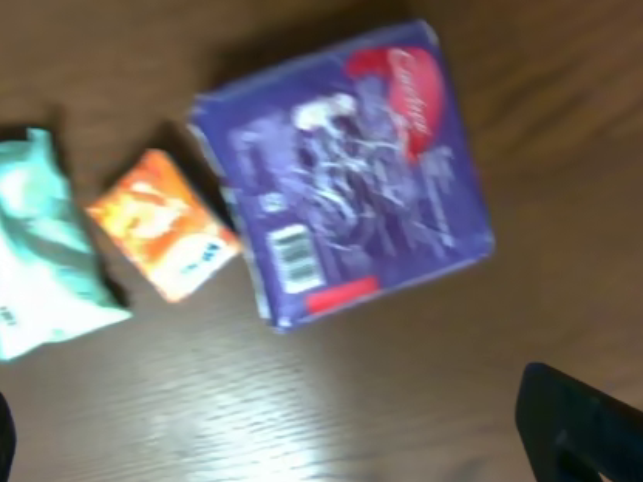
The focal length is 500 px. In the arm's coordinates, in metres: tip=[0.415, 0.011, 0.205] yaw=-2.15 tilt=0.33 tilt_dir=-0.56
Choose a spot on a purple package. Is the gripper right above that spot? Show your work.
Purple package: pixel (347, 169)
Where the gripper would land: (252, 272)
Error right in the picture ≈ 0.046 m
Error up in the picture ≈ 0.053 m
Picture right, in the arm's axes = (cos(yaw), sin(yaw)) = (cos(-2.15), sin(-2.15)) = (-0.547, -0.837)
Picture up, in the arm's axes = (-sin(yaw), cos(yaw)) = (0.837, -0.547)
Move = error right × picture right + error up × picture up = 0.046 × (-0.547, -0.837) + 0.053 × (0.837, -0.547) = (0.019, -0.067) m
New position = tip + move = (0.415, 0.011) + (0.019, -0.067) = (0.434, -0.056) m
Length of the move = √(0.019² + (-0.067)²) = 0.070 m
Lined up (within 0.02 m)? 0.070 ≥ 0.02, so no
